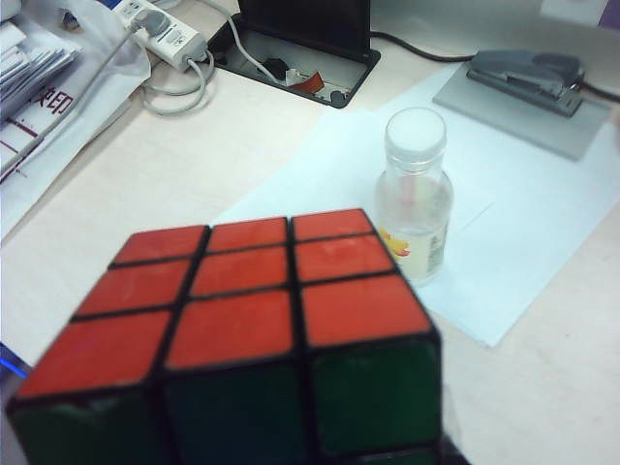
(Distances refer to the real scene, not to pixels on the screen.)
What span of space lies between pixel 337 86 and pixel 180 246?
0.547 m

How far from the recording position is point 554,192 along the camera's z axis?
47.3cm

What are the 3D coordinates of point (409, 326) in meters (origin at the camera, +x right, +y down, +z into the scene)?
(0.014, 0.015, 0.067)

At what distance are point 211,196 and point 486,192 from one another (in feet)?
1.059

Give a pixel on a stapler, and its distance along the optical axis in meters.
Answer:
(529, 69), 0.506 meters

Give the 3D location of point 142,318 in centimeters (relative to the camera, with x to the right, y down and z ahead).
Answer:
(-2.9, 1.5, 7.6)

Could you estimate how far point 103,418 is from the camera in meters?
0.062

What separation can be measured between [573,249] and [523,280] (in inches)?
2.38

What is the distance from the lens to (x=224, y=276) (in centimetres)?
8.7

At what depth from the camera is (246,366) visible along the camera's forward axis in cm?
6.2

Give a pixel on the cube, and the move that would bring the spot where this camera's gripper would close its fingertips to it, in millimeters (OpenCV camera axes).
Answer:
(250, 300), offset (-3, -25, -18)

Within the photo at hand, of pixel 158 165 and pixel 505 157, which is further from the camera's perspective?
pixel 158 165

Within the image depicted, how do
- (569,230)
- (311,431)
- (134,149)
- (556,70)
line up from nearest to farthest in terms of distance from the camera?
1. (311,431)
2. (569,230)
3. (556,70)
4. (134,149)

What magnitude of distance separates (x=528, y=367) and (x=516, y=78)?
0.338 metres

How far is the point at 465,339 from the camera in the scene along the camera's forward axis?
41.4 centimetres

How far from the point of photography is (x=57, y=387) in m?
0.062

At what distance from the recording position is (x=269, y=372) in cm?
6.3

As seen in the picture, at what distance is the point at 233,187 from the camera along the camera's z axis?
0.546m

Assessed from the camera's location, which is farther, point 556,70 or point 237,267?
point 556,70
